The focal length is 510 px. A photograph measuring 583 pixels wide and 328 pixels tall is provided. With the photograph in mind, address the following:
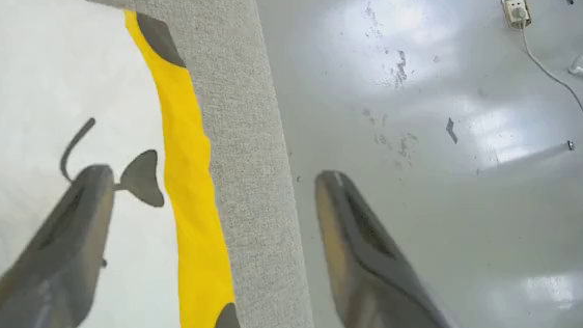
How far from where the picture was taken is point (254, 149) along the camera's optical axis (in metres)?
0.26

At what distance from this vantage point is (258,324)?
22.8 cm

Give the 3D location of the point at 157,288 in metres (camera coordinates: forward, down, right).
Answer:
(0.179, 0.044, -0.047)

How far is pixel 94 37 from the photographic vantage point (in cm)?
16.9

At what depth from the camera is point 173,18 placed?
22.5 centimetres

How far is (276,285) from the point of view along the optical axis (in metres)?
0.25

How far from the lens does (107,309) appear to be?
16.1 centimetres

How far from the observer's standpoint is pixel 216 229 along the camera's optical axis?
0.21 metres

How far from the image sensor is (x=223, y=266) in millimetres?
214

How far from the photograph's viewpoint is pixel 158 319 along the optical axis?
7.01 inches
